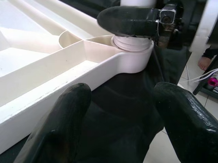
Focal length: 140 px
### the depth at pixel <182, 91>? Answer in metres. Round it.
0.07 m

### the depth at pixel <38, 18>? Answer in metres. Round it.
0.20 m

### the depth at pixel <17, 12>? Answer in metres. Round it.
0.22 m

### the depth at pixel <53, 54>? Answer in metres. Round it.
0.12 m

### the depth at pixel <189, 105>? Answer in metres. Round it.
0.06 m

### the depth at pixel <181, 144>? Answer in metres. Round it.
0.07 m

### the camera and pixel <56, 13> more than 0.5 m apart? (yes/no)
no

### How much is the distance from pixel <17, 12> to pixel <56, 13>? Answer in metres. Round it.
0.07 m

